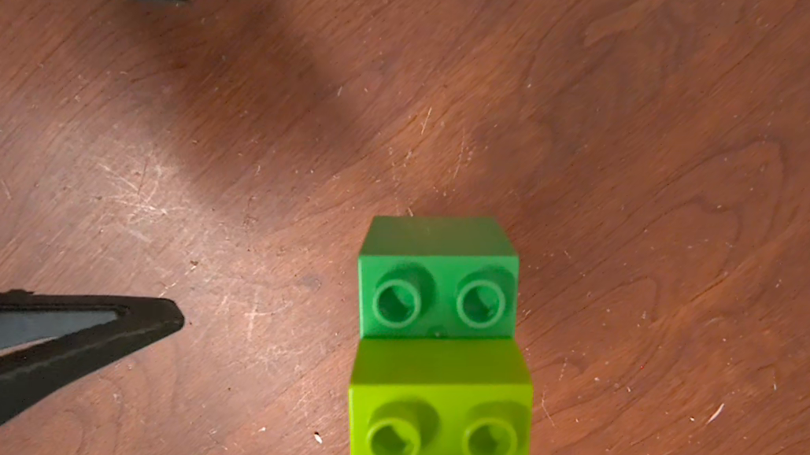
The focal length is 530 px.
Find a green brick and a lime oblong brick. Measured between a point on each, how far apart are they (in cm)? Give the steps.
Green brick: pixel (438, 267), depth ≈ 10.3 cm
Lime oblong brick: pixel (438, 398), depth ≈ 8.9 cm
Gap across the image ≈ 2.1 cm
Depth gap = 10.3 − 8.9 = 1.4 cm
Distance = √(gap across the image² + depth gap²) = √(2.1² + 1.4²) = 2.5 cm
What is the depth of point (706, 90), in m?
0.23
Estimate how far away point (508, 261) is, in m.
0.10
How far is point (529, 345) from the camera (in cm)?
25.7
